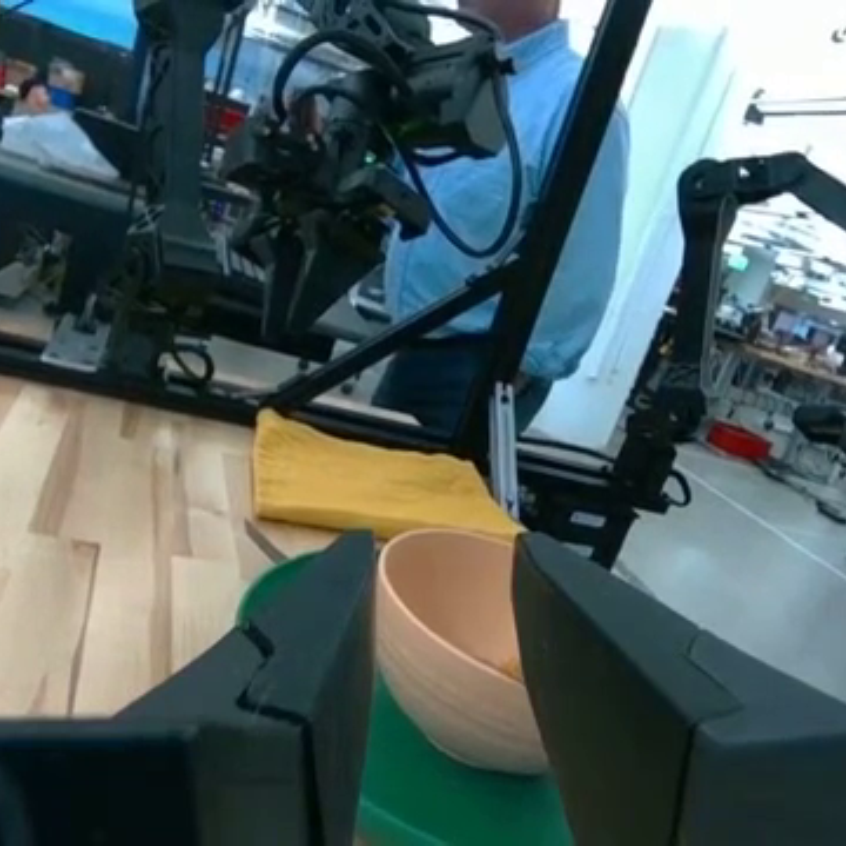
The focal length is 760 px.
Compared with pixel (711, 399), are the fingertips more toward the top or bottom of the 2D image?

Bottom.

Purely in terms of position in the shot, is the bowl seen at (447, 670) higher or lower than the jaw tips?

Lower.

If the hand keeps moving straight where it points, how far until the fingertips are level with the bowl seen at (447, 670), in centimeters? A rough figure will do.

17 cm.

